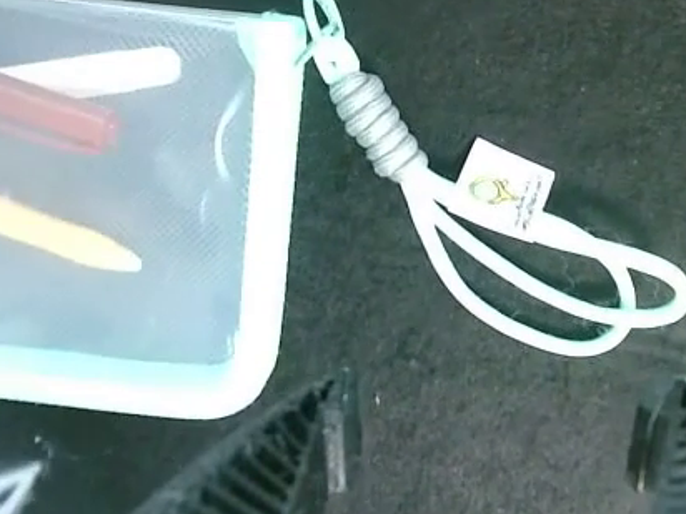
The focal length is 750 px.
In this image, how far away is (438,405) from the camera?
263 mm

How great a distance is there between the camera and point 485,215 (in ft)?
0.826

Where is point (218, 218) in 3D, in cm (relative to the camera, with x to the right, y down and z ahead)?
(-4.2, -1.3, 25.8)

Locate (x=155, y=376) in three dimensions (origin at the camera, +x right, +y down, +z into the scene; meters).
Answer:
(-0.062, 0.040, 0.256)

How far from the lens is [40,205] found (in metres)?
0.261

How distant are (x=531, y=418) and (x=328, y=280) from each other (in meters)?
0.087

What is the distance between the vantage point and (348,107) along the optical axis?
24.9cm

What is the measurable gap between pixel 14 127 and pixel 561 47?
0.598 ft

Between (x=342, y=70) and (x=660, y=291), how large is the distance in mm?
131

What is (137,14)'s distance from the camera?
9.95 inches

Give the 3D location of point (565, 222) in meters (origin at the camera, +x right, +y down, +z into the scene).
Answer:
(0.075, -0.012, 0.250)

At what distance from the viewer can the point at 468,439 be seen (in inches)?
10.38

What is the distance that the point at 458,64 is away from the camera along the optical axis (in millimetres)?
249

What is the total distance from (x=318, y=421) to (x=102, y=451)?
176mm

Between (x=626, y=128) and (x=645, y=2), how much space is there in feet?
0.134

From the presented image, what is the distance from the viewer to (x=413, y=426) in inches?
10.40

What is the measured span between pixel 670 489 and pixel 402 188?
16.7 cm

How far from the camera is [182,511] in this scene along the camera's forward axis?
0.098 meters
